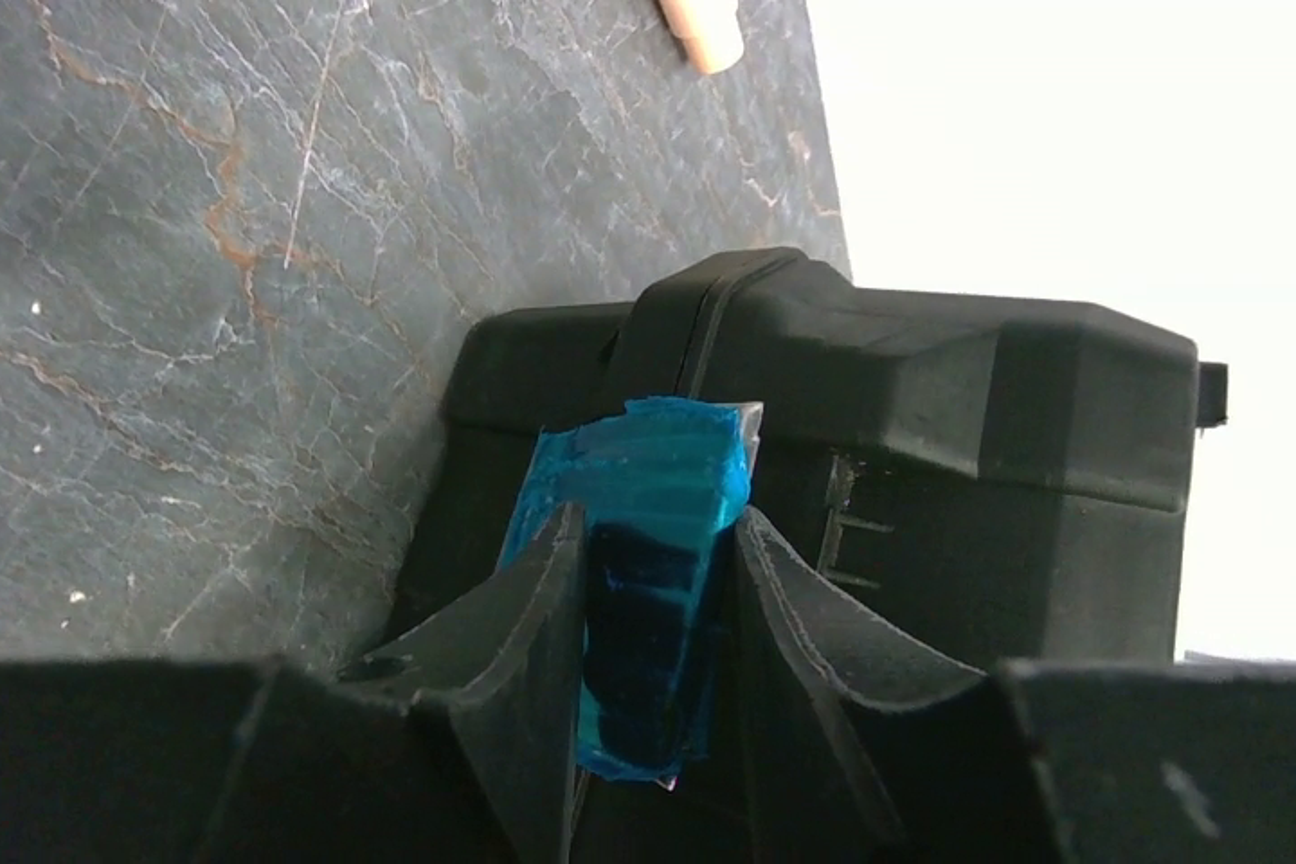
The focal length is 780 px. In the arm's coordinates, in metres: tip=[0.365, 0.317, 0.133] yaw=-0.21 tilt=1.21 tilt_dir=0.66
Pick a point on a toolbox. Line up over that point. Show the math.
Toolbox: at (989, 414)
Spot straight below the gripper: (282, 480)
Error right in the picture ≈ 0.044 m
Error up in the picture ≈ 0.020 m
Picture right, in the arm's axes = (cos(yaw), sin(yaw)) = (cos(-0.21), sin(-0.21)) = (0.978, -0.208)
Picture up, in the arm's axes = (-sin(yaw), cos(yaw)) = (0.208, 0.978)
Move = error right * picture right + error up * picture up = 0.044 * (0.978, -0.208) + 0.020 * (0.208, 0.978) = (0.047, 0.010) m
Goal = tip + move = (0.365, 0.317) + (0.047, 0.010) = (0.412, 0.327) m
Length of the move = sqrt(0.047^2 + 0.010^2) = 0.048 m
Lined up to begin with (within 0.02 m)? 0.048 >= 0.02, so no
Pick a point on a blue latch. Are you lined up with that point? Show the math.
Blue latch: at (656, 459)
Spot straight below the gripper: (282, 480)
Error right in the picture ≈ -0.004 m
Error up in the picture ≈ 0.013 m
Picture right, in the arm's axes = (cos(yaw), sin(yaw)) = (cos(-0.21), sin(-0.21)) = (0.978, -0.208)
Picture up, in the arm's axes = (-sin(yaw), cos(yaw)) = (0.208, 0.978)
Move = error right * picture right + error up * picture up = -0.004 * (0.978, -0.208) + 0.013 * (0.208, 0.978) = (-0.001, 0.014) m
Goal = tip + move = (0.365, 0.317) + (-0.001, 0.014) = (0.364, 0.331) m
Length of the move = sqrt((-0.001)^2 + 0.014^2) = 0.014 m
Lined up (within 0.02 m)? 0.014 < 0.02, so yes
